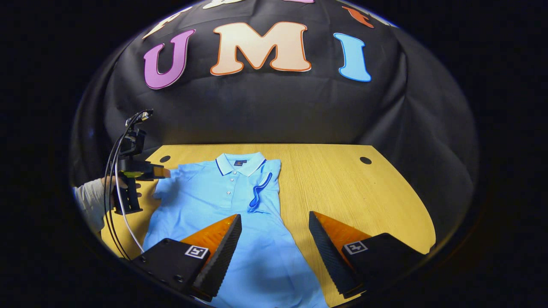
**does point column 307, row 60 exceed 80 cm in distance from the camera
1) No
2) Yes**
1) No

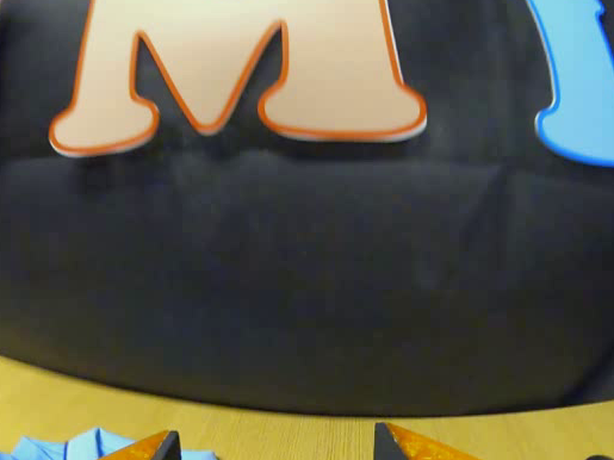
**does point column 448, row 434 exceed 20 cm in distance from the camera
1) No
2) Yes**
2) Yes

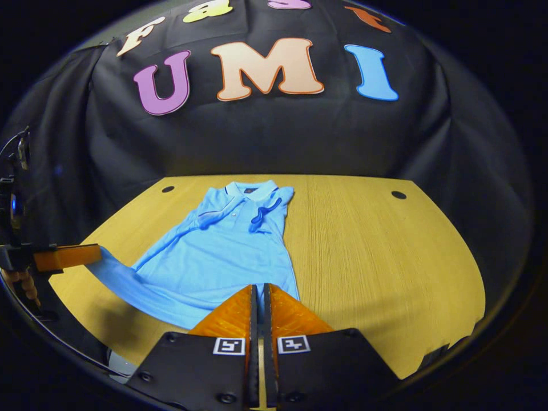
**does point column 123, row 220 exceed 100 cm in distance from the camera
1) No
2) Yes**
1) No

